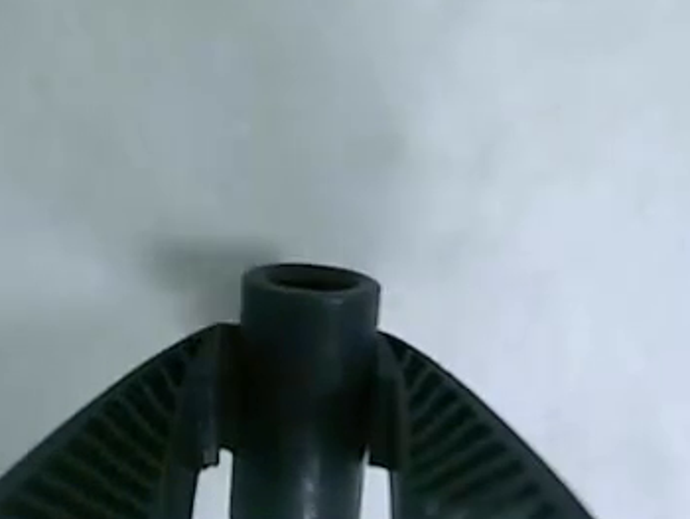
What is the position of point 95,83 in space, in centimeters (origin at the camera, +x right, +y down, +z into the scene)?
(-3.6, -2.5, 12.7)

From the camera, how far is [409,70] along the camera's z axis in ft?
0.411

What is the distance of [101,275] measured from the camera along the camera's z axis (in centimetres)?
13.6

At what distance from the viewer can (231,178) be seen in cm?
13.1

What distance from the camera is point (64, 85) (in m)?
0.127

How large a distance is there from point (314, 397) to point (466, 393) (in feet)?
0.067

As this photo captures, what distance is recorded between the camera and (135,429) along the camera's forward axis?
0.348ft

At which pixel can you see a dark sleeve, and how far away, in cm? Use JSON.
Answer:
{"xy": [306, 439], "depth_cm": 12.2}

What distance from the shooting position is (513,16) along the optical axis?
123 millimetres

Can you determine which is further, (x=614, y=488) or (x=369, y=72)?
(x=614, y=488)

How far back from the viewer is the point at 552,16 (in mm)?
123

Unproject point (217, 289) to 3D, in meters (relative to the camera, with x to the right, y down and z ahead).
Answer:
(-0.020, 0.005, 0.136)

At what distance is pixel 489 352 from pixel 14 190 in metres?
0.076

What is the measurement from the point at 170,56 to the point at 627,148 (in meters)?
0.067

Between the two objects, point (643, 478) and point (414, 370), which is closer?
point (414, 370)

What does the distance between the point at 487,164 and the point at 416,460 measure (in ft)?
0.154

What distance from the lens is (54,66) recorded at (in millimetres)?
126
